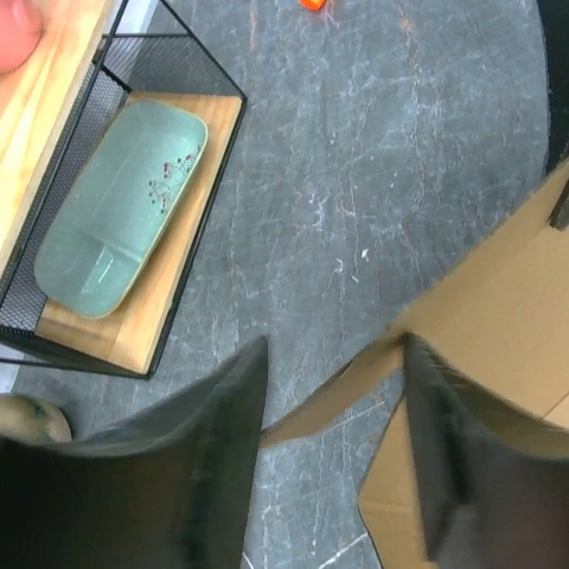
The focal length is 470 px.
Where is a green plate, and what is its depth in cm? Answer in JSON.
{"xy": [116, 210], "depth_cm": 46.1}
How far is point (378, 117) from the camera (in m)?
0.42
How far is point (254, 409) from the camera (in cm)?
11.9
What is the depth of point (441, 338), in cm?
18.1
